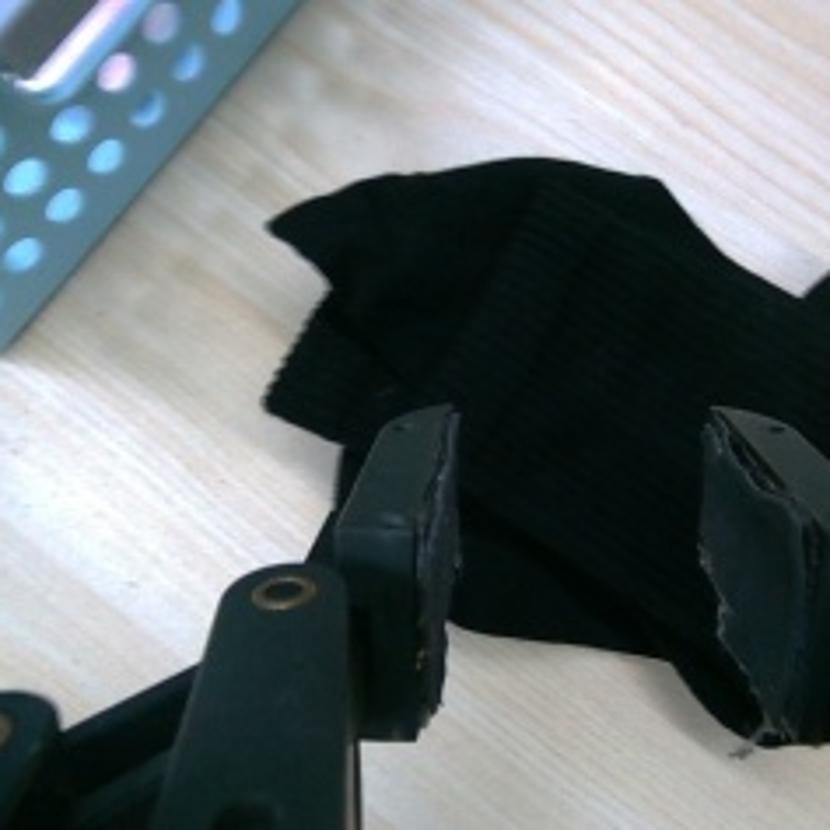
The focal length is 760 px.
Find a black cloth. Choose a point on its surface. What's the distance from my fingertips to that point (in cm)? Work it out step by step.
Where the fingertips would meet: at (573, 478), depth ≈ 11.2 cm
Black cloth: at (537, 302), depth ≈ 16.7 cm
Forward = object depth - fingertip depth = 16.7 - 11.2 = 5.5 cm
Right of the fingertips ≈ -0.3 cm
Down from the fingertips ≈ -3.4 cm
Straight-line distance = √(forward² + right² + down²) = √(5.5² + (-0.3)² + (-3.4)²) = 6.5 cm
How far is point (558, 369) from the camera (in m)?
0.168
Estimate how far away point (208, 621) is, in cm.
18.8
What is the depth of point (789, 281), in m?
0.202
